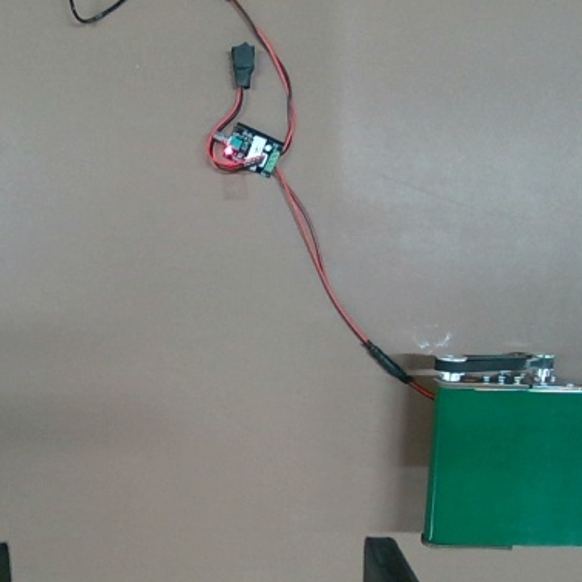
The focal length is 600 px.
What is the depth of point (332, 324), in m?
0.594
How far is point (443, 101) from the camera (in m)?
0.565
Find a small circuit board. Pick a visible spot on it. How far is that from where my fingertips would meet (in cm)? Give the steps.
Where the fingertips would meet: at (191, 554), depth ≈ 16.4 cm
Small circuit board: at (249, 144), depth ≈ 55.9 cm
Ahead = object depth - fingertip depth = 55.9 - 16.4 = 39.5 cm
Right of the fingertips ≈ 3.0 cm
Down from the fingertips ≈ -23.4 cm
Distance = √(ahead² + right² + down²) = √(39.5² + 3.0² + (-23.4)²) = 46.0 cm
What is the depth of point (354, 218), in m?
0.580
